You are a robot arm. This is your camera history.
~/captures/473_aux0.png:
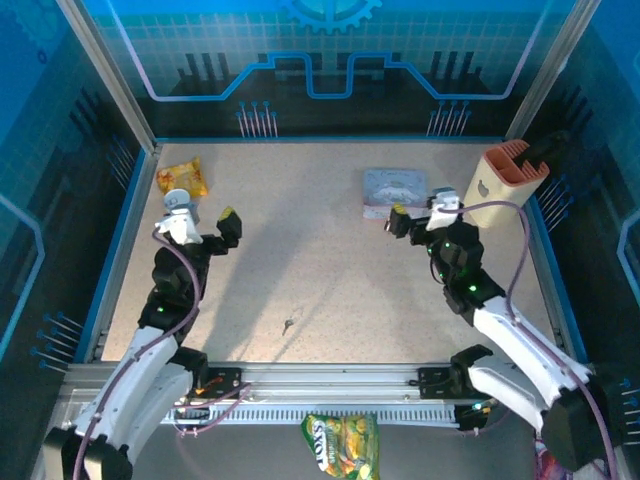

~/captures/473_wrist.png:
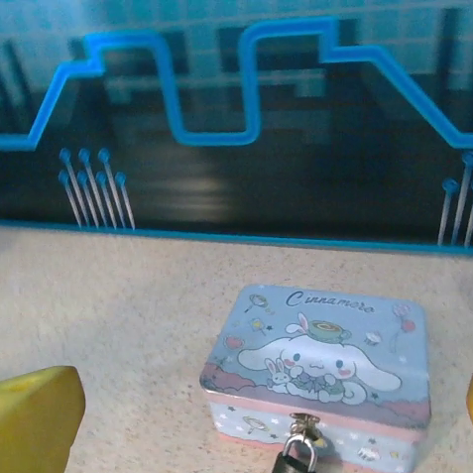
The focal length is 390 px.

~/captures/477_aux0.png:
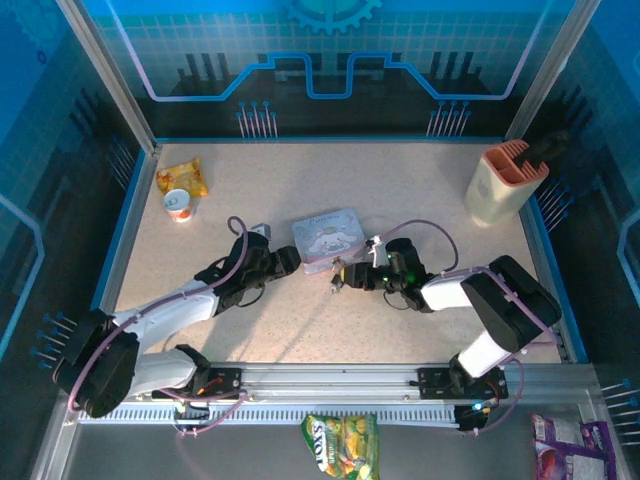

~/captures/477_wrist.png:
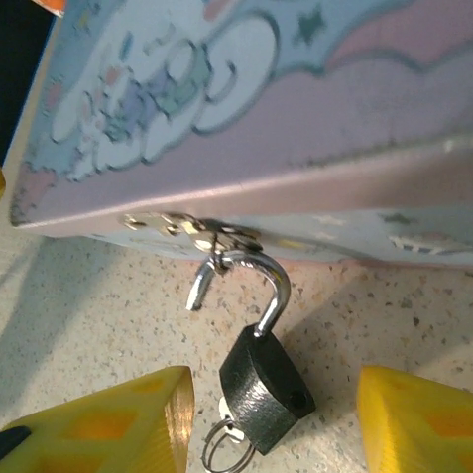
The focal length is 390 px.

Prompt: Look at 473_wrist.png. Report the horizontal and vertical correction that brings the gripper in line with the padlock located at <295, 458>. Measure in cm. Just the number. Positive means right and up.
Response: 1.8, -21.1

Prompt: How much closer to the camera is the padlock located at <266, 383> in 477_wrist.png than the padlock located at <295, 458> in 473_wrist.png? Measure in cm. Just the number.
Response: 18.8

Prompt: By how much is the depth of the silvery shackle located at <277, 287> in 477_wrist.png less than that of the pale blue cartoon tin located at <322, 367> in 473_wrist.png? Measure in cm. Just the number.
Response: 19.9

